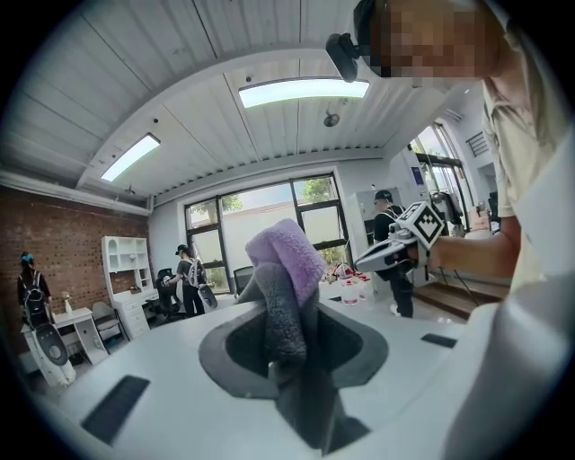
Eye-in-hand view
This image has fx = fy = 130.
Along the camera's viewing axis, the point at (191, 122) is 1.19 metres out.
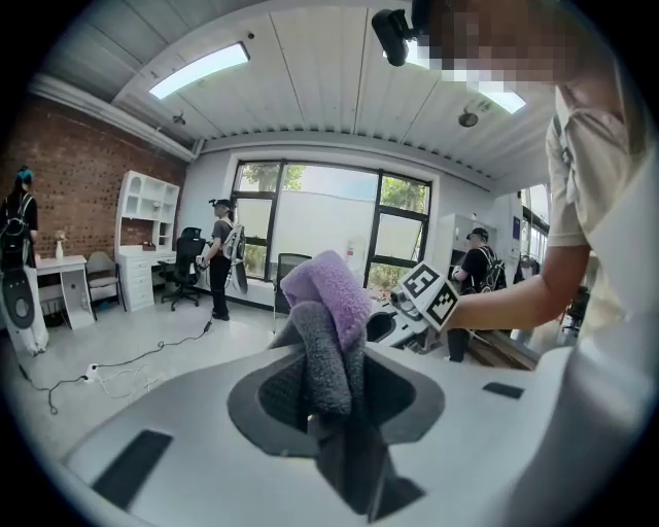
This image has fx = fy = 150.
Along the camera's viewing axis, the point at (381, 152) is 2.04 metres out.
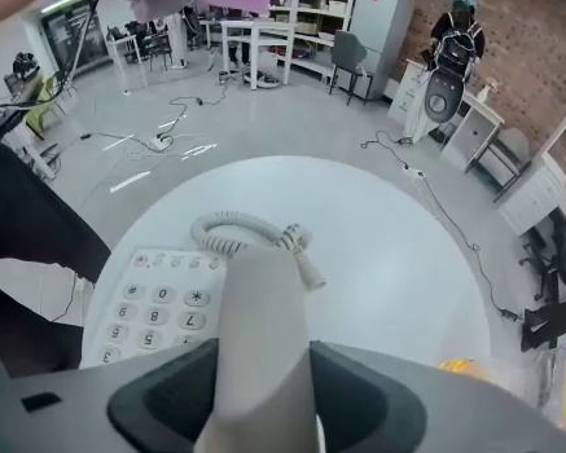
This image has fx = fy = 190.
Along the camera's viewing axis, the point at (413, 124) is 1.93 metres out.
